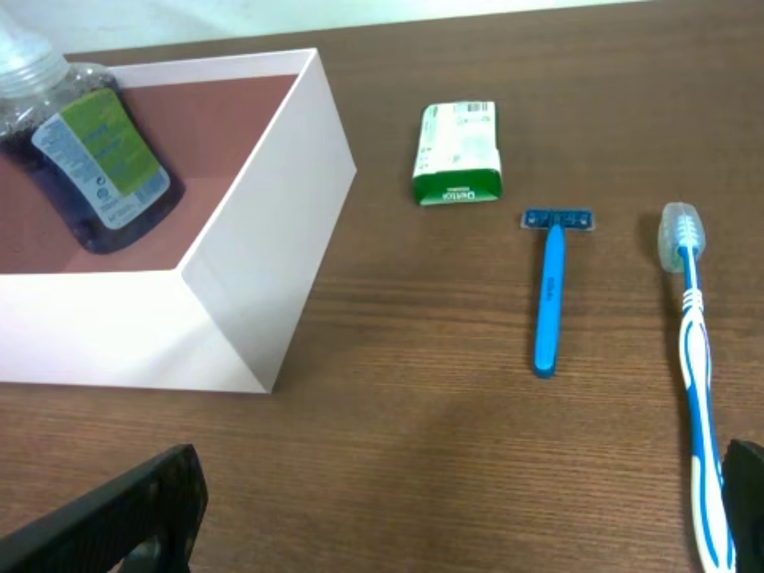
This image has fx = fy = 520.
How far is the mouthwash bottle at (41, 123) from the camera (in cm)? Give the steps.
Actual size ≈ 7.7 cm
Edges: (7, 155), (102, 67)
Apparent size = √((102 - 7)² + (155 - 67)²) = 129 px
Depth = focal length × actual size / apparent size = 520 × 7.7 / 129 = 31.0 cm
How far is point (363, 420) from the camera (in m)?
0.25
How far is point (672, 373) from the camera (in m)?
0.24
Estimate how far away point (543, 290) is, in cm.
26.7
